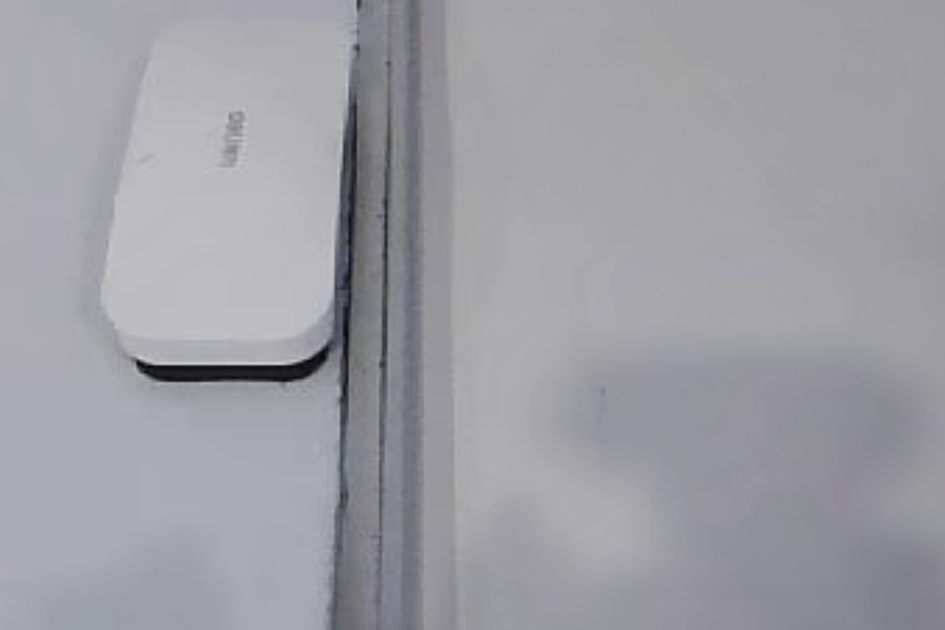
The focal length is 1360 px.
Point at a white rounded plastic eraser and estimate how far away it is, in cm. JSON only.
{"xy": [227, 207], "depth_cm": 37.0}
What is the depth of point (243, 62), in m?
0.405
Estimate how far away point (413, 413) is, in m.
0.371
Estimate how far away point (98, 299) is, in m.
0.392
